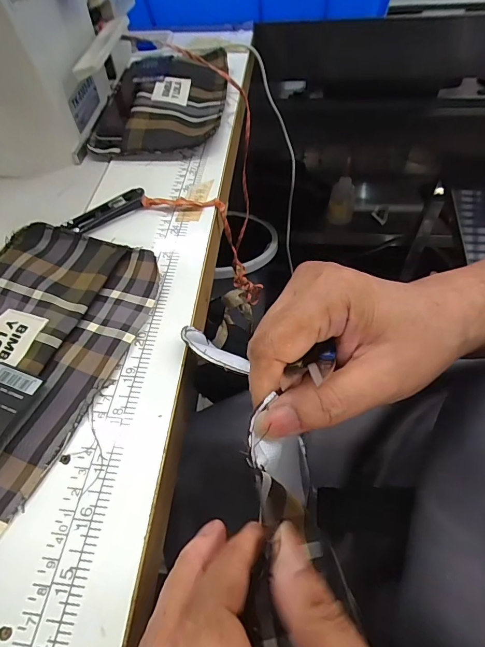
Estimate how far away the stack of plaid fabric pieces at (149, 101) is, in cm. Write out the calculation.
Edge pixels: (99, 115), (222, 114)
Actual span ~ 12.6 cm
Span in the image = sqrt((222 - 99)**2 + (115 - 114)**2) = 123 px
Focal length ~ 390 px
Distance = focal length * actual span / span in the image = 390 * 12.6 / 123 = 40.0 cm
